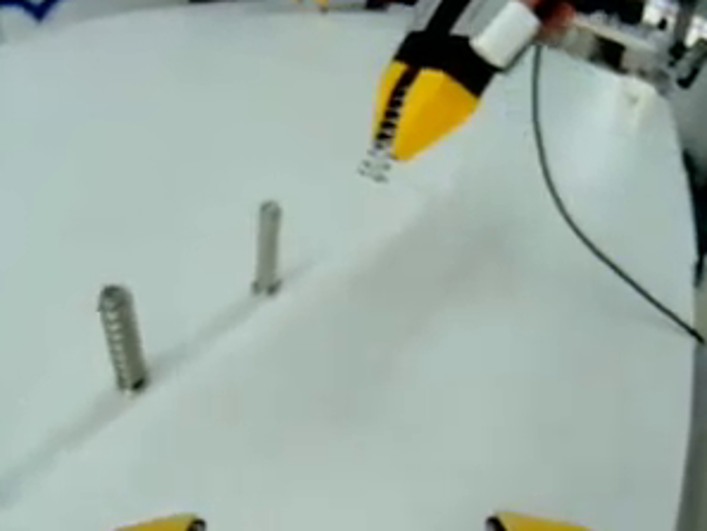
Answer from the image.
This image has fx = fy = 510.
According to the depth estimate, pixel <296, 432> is 0.22 metres from the camera.
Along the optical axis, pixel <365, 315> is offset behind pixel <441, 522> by 0.10 metres.
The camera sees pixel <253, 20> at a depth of 1.01 metres.
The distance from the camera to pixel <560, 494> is 0.21 metres.
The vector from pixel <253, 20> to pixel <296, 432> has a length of 1.02 metres.
